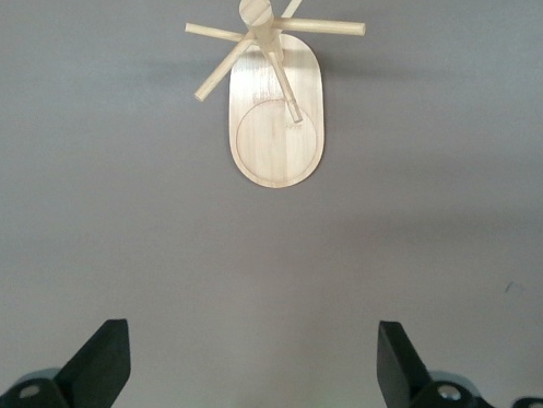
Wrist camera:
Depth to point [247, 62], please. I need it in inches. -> About 23.4in from the camera.
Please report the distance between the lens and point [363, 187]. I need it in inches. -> That's 24.9in.
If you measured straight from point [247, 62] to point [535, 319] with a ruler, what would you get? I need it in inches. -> About 23.3in.
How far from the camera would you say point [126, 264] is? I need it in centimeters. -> 67.9cm from the camera.
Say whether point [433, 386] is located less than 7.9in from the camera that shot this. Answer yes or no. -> yes
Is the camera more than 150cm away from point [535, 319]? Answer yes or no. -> no
